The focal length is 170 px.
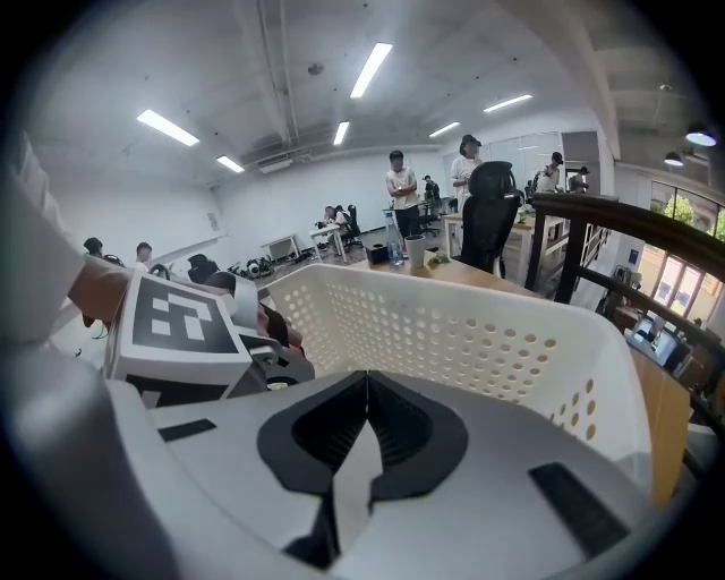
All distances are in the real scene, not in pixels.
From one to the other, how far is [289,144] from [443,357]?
18.163 ft

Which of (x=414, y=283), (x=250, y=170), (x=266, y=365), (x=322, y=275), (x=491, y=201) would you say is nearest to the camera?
(x=266, y=365)

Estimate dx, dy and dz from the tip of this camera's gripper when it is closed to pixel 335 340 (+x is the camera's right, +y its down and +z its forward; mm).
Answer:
(-51, 44, 195)

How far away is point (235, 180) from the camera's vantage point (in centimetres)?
394.2

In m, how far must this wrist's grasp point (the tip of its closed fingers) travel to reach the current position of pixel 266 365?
0.063

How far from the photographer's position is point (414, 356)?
20.5 centimetres

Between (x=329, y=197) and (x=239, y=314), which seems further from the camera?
(x=329, y=197)

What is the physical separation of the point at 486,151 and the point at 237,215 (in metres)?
7.464

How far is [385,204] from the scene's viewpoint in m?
5.132

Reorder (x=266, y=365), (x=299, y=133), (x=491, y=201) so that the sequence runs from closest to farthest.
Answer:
(x=266, y=365), (x=491, y=201), (x=299, y=133)

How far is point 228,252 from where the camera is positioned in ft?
14.364

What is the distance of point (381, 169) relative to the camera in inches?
185.87

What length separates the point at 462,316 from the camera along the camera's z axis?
15.0cm

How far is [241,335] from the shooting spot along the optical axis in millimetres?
94

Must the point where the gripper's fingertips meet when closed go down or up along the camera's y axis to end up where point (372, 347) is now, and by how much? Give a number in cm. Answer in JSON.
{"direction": "down", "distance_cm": 4.0}

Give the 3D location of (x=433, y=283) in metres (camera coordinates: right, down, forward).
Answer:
(0.061, -0.003, 0.156)

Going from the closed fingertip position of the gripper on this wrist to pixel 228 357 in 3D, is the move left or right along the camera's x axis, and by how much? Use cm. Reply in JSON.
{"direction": "left", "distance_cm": 6.1}

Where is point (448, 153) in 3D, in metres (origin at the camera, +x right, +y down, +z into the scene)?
(2.657, -4.447, 4.558)

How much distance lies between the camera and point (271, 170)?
13.223ft

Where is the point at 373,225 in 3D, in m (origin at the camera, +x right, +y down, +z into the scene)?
(0.168, -1.957, 5.315)

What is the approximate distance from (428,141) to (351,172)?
2.740m

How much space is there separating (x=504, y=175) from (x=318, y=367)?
1046 millimetres

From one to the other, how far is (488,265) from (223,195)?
6.590m

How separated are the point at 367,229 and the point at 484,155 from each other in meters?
4.099

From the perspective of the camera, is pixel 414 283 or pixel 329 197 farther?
pixel 329 197

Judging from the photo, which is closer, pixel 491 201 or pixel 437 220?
pixel 491 201

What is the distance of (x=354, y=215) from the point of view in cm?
412.4
